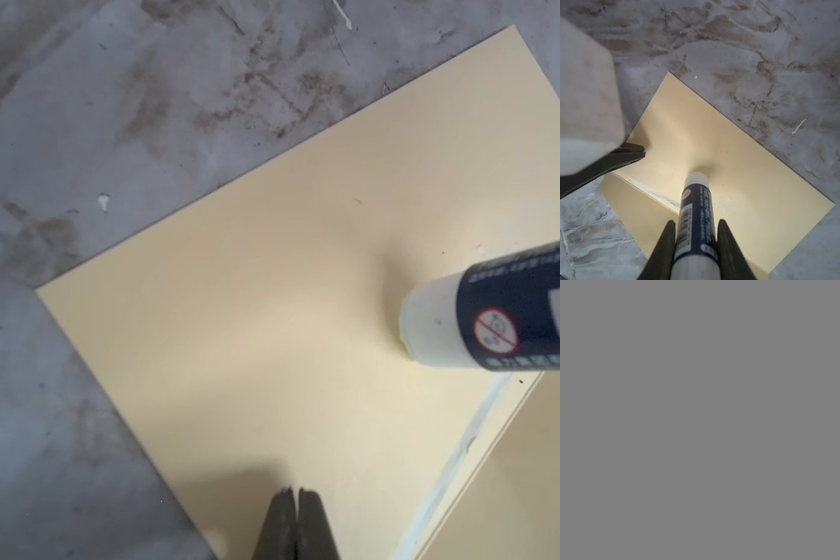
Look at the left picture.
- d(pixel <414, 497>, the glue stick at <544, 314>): 6 cm
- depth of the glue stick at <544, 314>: 7 cm
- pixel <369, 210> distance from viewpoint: 13 cm
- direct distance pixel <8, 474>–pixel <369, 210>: 11 cm
